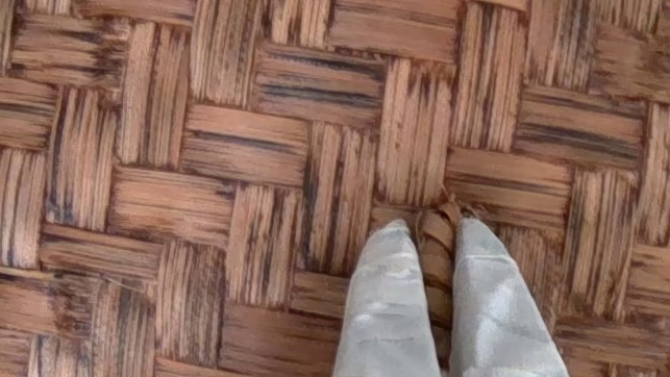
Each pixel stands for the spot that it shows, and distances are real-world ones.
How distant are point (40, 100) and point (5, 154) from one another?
1.4 cm

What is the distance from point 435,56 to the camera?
14.7cm

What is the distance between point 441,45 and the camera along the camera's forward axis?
0.147m

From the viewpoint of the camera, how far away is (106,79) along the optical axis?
152 mm

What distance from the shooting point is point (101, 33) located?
152mm

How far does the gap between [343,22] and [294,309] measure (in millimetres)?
63

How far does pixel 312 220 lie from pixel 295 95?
0.089ft

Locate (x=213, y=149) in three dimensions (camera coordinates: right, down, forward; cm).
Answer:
(-2.6, -0.8, 15.0)

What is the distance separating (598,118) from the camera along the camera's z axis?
0.476 feet

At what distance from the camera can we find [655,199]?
14.4cm

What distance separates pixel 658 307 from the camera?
0.470 feet

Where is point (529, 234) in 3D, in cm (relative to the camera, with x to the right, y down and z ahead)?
(4.3, 1.0, 14.5)

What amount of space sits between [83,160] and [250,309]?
4.9 cm

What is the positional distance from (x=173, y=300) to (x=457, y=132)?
7.3cm

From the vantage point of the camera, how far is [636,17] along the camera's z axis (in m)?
0.145

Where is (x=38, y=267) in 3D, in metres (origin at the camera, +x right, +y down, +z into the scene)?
(-0.066, 0.018, 0.152)

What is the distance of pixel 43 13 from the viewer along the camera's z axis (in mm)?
153

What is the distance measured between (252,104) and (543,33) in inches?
2.54
